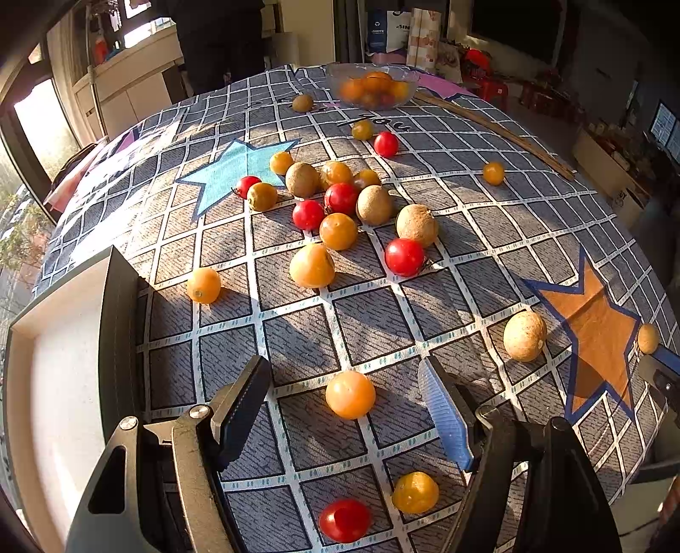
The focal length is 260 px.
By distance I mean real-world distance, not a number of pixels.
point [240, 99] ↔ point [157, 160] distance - 20.8 centimeters
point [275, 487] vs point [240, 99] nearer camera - Point [275, 487]
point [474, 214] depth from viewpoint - 17.6 centimeters
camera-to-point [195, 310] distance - 14.2 centimeters
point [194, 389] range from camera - 11.7 centimeters
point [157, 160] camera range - 23.7 centimeters
